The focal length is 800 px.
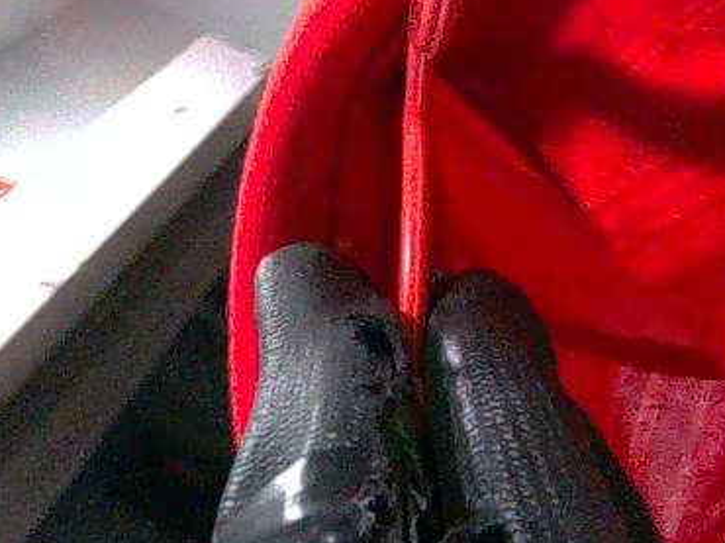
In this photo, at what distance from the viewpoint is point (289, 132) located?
0.356ft

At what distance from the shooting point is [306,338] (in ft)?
0.24

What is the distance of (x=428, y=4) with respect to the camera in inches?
4.02

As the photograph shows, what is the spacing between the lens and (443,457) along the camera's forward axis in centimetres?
6.7

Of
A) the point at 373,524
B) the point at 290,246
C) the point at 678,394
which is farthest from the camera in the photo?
the point at 678,394

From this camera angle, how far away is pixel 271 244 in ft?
0.36

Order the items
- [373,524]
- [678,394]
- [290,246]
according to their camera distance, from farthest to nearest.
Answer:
[678,394] > [290,246] > [373,524]

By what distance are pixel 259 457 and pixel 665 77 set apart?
0.10m

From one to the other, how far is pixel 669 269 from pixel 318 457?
99 millimetres

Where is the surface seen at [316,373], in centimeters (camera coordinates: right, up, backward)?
(-0.4, -0.9, -6.9)

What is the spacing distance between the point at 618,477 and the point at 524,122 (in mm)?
88

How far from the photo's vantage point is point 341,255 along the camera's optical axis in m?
0.10

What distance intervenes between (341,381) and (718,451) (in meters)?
0.09

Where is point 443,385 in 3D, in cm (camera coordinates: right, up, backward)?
(0.7, -1.0, -7.2)

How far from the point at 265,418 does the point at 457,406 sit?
0.02 meters

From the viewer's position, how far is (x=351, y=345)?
0.237 feet

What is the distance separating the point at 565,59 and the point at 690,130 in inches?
0.96

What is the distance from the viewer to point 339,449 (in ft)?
0.20

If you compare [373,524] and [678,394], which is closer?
[373,524]

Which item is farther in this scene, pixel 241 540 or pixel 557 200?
pixel 557 200

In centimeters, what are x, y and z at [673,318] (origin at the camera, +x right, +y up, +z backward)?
(5.5, -0.8, -14.1)

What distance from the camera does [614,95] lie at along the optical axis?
0.14 metres
